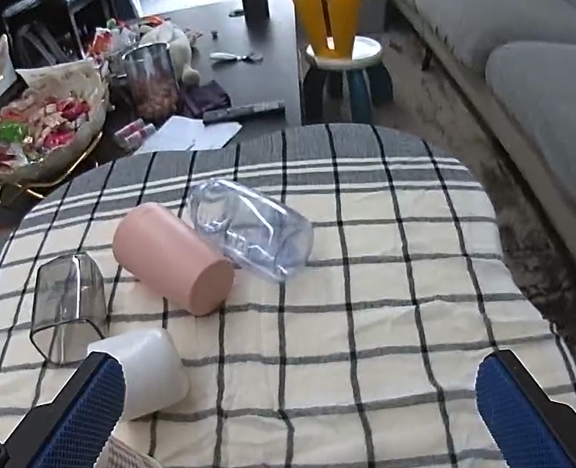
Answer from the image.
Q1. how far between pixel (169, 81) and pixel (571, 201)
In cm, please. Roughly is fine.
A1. Close to 84 centimetres.

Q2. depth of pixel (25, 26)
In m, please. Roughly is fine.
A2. Maybe 2.08 metres.

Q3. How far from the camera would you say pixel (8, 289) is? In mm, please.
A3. About 470 millimetres from the camera.

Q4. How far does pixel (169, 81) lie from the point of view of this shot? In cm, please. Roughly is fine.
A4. The depth is 88 centimetres.

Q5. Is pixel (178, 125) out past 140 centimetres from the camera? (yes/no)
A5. no

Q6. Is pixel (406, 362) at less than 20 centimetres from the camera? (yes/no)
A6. no

